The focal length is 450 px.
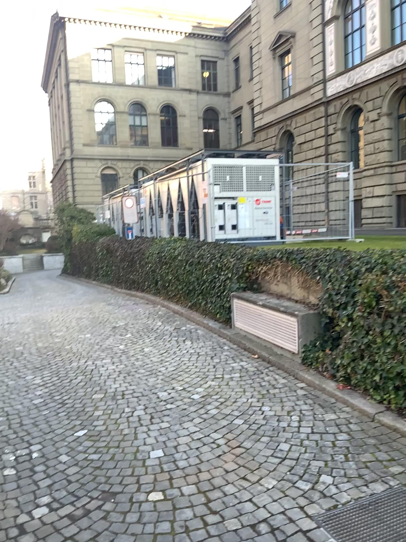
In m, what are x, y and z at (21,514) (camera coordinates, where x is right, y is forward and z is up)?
(-1.06, 2.65, -1.46)

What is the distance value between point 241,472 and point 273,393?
4.37 feet

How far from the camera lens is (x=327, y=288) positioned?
469 centimetres

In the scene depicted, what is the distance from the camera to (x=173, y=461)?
10.3 feet

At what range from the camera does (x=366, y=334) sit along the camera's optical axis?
396 cm

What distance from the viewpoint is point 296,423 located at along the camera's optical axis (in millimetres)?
3578

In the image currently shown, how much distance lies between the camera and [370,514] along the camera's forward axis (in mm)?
2479

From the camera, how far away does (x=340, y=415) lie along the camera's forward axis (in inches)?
144

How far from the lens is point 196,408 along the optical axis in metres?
4.00

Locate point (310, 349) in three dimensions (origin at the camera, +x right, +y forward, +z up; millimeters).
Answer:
(1143, 4742, -885)

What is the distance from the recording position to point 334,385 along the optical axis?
4.22m

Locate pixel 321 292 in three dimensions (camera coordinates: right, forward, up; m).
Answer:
(1.27, 4.82, -0.29)

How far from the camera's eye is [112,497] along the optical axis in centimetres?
277

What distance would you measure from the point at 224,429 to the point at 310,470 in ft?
2.73
